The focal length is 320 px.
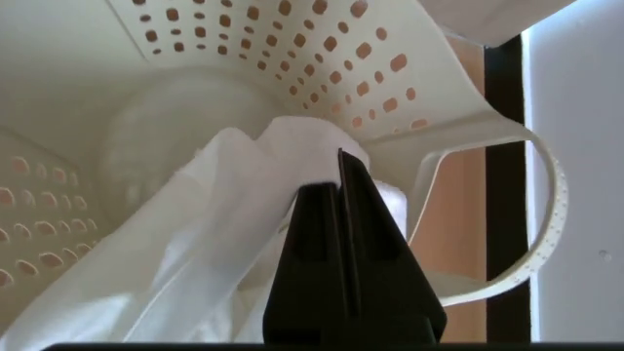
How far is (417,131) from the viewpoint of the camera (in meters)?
0.332

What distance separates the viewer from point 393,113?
14.34 inches

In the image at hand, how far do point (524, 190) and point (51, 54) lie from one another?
77.2cm

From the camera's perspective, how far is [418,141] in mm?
325

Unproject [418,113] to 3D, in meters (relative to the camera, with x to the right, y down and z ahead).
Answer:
(0.113, -0.065, 0.329)

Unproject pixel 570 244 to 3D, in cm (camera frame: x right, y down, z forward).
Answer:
(44.5, 11.7, 53.2)

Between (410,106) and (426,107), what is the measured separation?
23mm

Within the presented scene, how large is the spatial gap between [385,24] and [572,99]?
464 millimetres

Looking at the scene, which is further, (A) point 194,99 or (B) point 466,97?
(A) point 194,99

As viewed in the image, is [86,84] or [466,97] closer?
[466,97]

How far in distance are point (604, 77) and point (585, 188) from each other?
18.9cm

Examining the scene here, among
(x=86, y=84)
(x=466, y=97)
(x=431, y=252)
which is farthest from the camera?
(x=431, y=252)

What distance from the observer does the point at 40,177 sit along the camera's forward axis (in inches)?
12.28

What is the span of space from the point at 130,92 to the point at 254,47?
0.638ft

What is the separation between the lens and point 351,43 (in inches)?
14.68

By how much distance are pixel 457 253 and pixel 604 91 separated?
38.4 cm

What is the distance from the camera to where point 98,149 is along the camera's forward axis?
1.431 ft

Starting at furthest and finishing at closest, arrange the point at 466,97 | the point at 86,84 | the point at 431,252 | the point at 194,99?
1. the point at 431,252
2. the point at 194,99
3. the point at 86,84
4. the point at 466,97

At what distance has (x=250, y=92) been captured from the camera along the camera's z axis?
525mm

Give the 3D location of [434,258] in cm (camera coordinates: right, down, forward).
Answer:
(25.3, 16.9, 64.2)

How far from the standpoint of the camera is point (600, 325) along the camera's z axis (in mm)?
479

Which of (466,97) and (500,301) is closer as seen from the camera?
(466,97)

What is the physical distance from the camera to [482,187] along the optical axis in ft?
2.330
